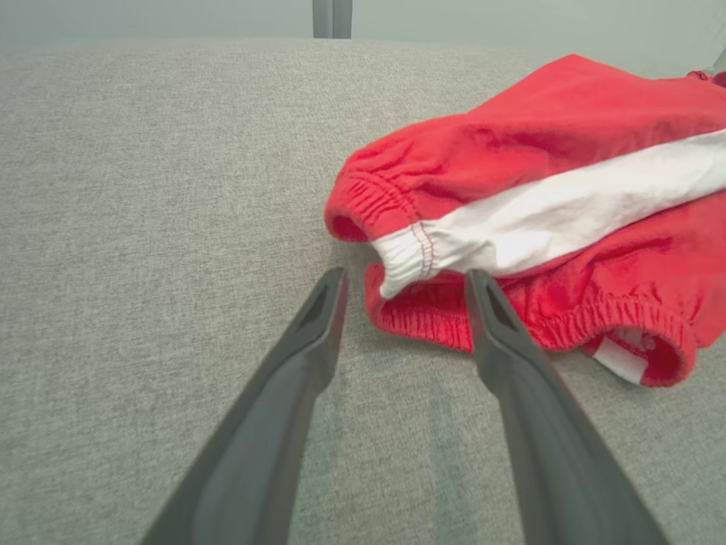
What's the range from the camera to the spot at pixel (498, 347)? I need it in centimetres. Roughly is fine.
8 centimetres

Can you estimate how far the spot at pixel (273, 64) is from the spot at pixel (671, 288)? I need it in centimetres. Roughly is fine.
30 centimetres

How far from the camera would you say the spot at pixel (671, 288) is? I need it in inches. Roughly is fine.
6 inches

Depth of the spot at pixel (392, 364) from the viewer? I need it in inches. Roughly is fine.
6 inches

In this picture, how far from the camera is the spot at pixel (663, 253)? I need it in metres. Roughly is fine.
0.16 metres

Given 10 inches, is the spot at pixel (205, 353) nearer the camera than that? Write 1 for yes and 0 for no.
1

